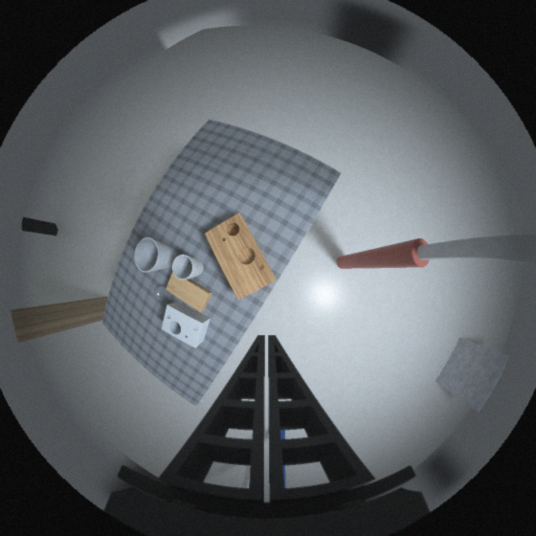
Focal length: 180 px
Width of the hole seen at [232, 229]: 0.032m
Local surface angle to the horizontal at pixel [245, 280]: 0 degrees
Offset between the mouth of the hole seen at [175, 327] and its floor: 0.043m
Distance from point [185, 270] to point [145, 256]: 0.121m
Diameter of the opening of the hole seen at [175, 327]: 0.038m
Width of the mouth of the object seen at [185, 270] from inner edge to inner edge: 0.055m
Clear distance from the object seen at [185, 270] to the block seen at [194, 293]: 0.011m
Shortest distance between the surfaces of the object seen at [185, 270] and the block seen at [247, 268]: 0.051m
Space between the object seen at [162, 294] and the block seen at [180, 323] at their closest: 0.025m
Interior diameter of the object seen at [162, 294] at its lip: 0.051m
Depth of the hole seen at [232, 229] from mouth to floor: 0.033m
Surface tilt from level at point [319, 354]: 0 degrees
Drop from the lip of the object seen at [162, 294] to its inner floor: 0.010m
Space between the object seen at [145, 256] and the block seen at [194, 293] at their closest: 0.019m
